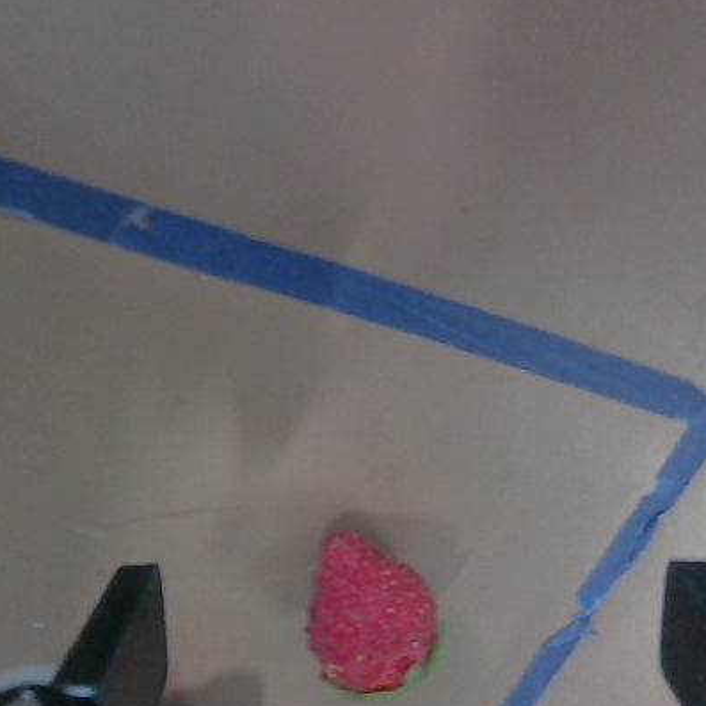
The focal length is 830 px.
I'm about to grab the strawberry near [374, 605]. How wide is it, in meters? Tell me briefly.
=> Maybe 0.027 m.
